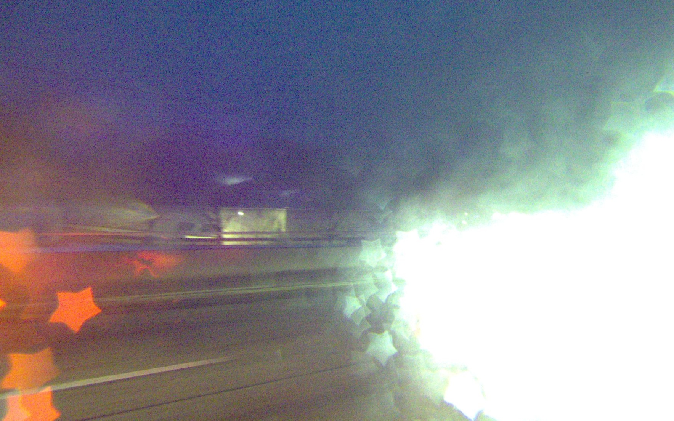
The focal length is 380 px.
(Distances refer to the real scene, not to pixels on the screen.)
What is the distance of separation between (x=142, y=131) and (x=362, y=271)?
35.4 meters

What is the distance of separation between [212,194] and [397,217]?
2159 centimetres

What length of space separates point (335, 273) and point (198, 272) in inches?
117

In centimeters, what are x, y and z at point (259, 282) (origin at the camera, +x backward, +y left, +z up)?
(-760, 157, -140)

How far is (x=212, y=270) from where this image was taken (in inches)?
287

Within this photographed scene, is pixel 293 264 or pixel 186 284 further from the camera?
pixel 293 264

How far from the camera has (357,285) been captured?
8.64m

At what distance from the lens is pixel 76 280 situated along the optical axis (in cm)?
619

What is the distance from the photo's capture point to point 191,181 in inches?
1289

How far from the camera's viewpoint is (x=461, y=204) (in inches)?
1856

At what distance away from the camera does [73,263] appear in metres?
6.20

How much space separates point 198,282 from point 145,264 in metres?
0.95

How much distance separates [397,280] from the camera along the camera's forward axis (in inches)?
366

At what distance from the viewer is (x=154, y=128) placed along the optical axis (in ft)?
118

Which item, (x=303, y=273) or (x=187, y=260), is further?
(x=303, y=273)

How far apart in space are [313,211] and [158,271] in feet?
174

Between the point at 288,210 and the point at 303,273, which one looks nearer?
the point at 303,273

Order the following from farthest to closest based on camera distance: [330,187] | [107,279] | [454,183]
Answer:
[454,183]
[330,187]
[107,279]

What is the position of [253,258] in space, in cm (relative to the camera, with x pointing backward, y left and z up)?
(-774, 172, -96)

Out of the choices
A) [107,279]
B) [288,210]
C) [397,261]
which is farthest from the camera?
[288,210]

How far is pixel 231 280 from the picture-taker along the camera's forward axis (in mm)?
7429

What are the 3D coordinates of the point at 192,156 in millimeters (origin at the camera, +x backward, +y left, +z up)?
(-36480, 13898, 4997)

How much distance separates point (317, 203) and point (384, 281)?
3336 centimetres
